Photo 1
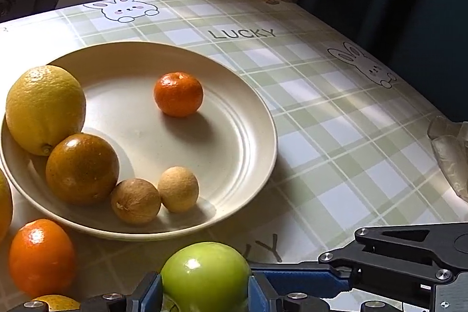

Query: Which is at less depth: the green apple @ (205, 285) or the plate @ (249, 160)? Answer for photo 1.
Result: The green apple.
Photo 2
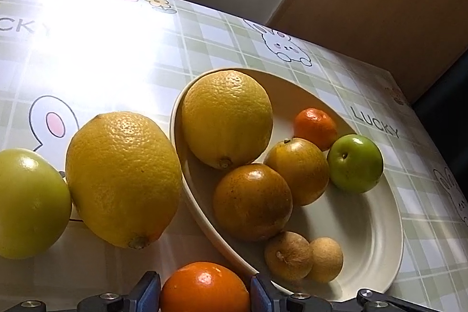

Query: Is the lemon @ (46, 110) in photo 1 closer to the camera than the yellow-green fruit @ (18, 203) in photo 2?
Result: No.
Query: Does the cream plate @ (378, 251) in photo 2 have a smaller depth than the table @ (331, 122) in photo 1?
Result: Yes.
